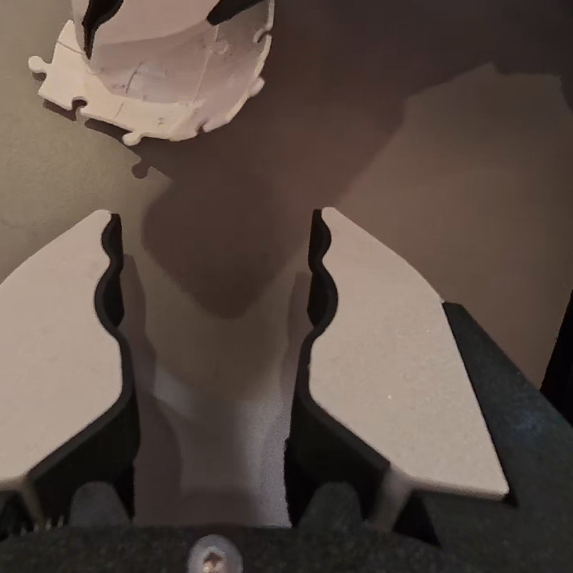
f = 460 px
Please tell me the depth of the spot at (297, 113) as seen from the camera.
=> 184 mm
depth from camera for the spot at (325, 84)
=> 189 mm
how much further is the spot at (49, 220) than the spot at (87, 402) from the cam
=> 80 mm
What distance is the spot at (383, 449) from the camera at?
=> 70 mm
